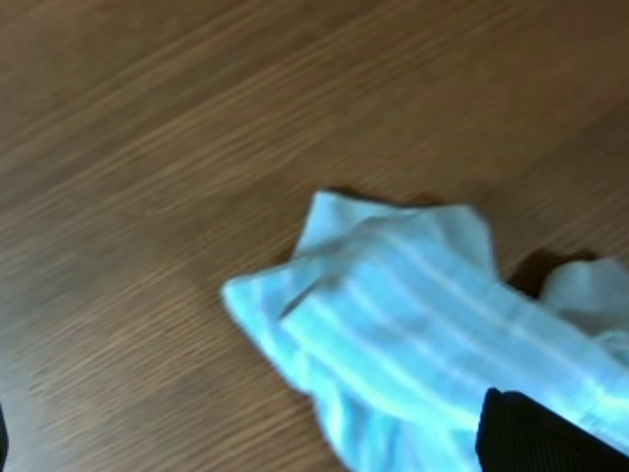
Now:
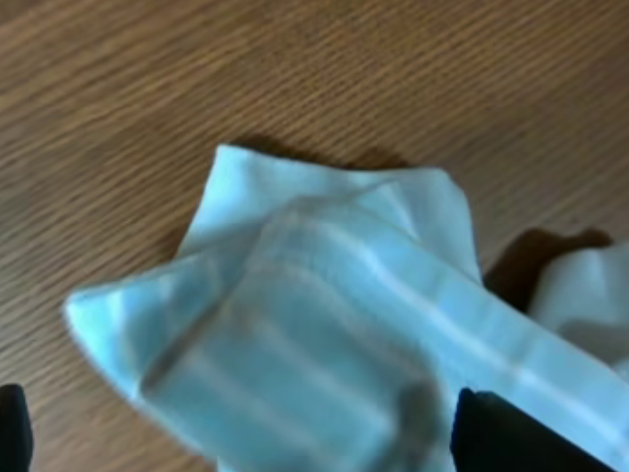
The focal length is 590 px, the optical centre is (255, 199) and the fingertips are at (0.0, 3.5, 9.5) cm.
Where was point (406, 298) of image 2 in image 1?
[435, 277]
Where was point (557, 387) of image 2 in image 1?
[542, 340]
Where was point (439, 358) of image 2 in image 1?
[455, 314]
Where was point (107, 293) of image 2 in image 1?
[250, 279]
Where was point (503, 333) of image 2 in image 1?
[500, 300]
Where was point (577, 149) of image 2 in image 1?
[569, 193]
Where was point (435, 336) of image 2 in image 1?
[452, 300]
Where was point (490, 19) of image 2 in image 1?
[500, 106]
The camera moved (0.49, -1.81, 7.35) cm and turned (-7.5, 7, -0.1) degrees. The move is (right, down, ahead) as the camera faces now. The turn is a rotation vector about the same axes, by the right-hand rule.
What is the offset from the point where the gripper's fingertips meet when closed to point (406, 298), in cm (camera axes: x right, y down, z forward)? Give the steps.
Match in image 1: (435, 277)
Lens distortion: small
Without the rotation = (435, 277) rotated by (7.5, -7, 0.1) degrees = (357, 198)
Shift in y = 198 - 298 = -100 px
Pixels from centre = 198 - 199 = -1 px
Depth = (focal length * move down - pixels from centre * move ahead) / shift = (590 * (-1.81) - (-1) * 7.35) / (-100) = (-1067.9 - (-7.35)) / (-100) = -1060.55 / (-100) = 10.6 cm
Right of the camera = (x - centre x) * depth / focal length = (406 - 255) * 10.6 / 590 = 2.7 cm
Down from the camera = (y - centre y) * depth / focal length = (298 - 199) * 10.6 / 590 = 1.8 cm
Offset = (right, down, depth) - fingertips = (2.7, 1.8, 10.6) - (0.0, 3.5, 9.5) = (2.7, -1.7, 1.1) cm
Is that point where the fingertips would close? no
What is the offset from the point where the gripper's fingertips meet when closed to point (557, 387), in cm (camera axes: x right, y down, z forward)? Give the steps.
Match in image 1: (542, 340)
Lens distortion: small
Without the rotation = (542, 340) rotated by (7.5, -7, 0.1) degrees = (452, 256)
Shift in y = 256 - 387 = -131 px
Pixels from centre = 256 - 199 = 57 px
Depth = (focal length * move down - pixels from centre * move ahead) / shift = (590 * (-1.81) - 57 * 7.35) / (-131) = (-1067.9 - 418.95) / (-131) = -1486.85 / (-131) = 11.3 cm
Right of the camera = (x - centre x) * depth / focal length = (557 - 255) * 11.3 / 590 = 5.8 cm
Down from the camera = (y - centre y) * depth / focal length = (387 - 199) * 11.3 / 590 = 3.6 cm
Offset = (right, down, depth) - fingertips = (5.8, 3.6, 11.3) - (0.0, 3.5, 9.5) = (5.8, 0.1, 1.8) cm
Is that point where the fingertips would close? no
